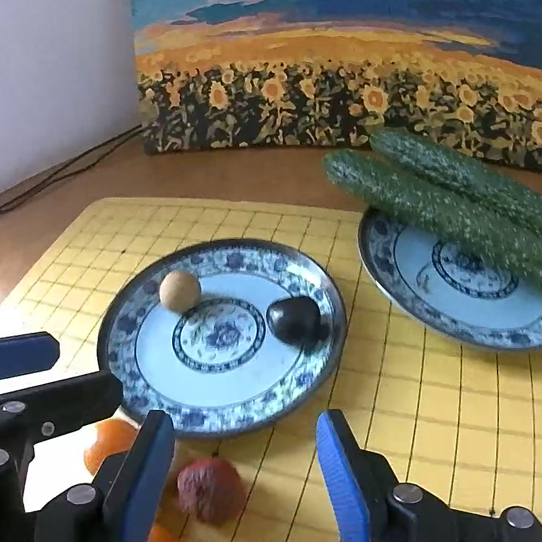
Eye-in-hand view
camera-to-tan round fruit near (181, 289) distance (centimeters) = 23.6
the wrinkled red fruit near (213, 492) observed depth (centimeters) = 14.9
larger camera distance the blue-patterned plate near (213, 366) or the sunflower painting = sunflower painting
